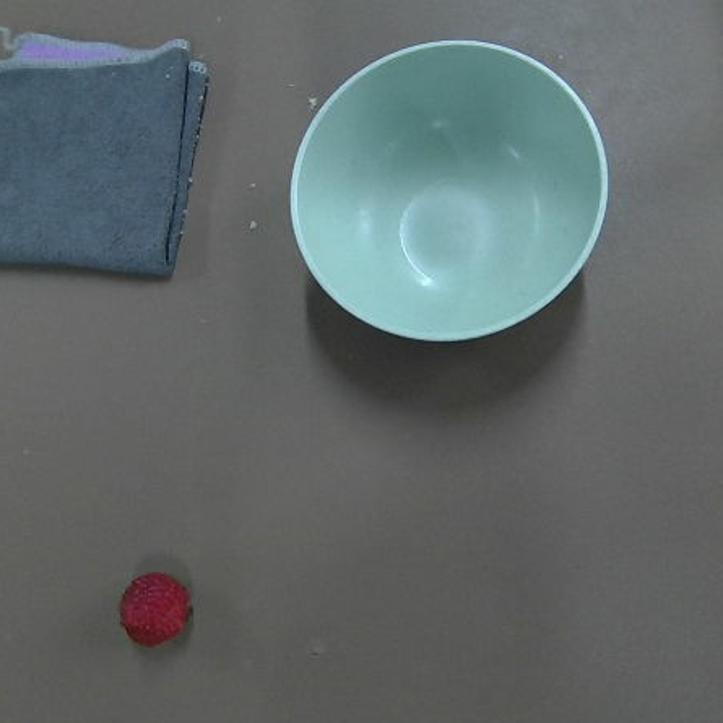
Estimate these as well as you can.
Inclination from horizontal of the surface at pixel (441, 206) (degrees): 3
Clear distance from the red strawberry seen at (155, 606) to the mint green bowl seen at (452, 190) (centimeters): 14.8
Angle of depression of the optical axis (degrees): 74
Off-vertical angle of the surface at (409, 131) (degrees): 35
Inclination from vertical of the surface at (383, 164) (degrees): 42
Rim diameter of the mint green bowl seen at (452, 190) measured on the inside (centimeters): 12.6
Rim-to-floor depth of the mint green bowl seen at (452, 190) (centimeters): 5.0
